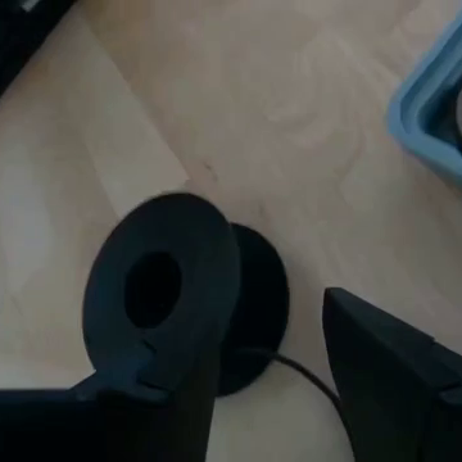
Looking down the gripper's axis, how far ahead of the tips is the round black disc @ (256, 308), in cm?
1.6 centimetres
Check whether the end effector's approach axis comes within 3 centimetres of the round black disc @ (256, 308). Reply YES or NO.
YES
